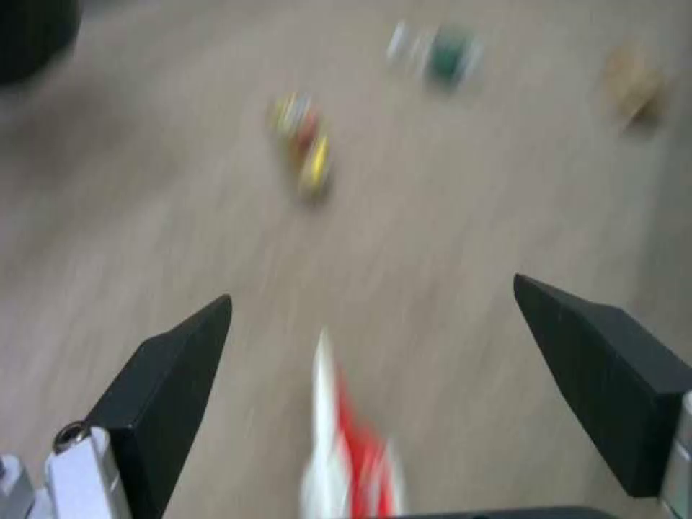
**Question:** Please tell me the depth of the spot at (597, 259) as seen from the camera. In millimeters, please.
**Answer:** Approximately 443 millimeters

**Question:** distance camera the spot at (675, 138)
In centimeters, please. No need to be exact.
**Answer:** Approximately 59 centimeters

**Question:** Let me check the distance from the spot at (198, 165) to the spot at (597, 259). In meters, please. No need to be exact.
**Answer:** Approximately 0.55 meters

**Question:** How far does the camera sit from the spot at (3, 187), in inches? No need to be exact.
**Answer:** Approximately 19 inches

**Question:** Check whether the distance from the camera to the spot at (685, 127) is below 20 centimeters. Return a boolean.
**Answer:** False

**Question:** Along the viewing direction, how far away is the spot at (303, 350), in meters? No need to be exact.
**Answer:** Approximately 0.37 meters

